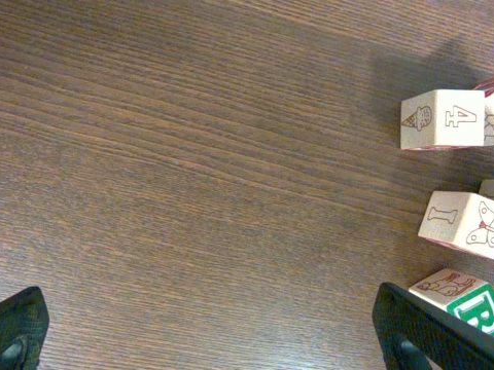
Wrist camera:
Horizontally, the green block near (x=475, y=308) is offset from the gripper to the right.
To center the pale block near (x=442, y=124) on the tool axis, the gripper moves 4.9 inches right and 0.9 inches up.
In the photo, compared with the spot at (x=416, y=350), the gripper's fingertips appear higher.
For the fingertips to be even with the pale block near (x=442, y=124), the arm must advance 4.1 inches.
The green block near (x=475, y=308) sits 7.2 inches from the camera.
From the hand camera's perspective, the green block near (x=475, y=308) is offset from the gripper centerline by 2.7 inches down.
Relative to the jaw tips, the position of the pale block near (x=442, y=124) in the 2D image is higher.
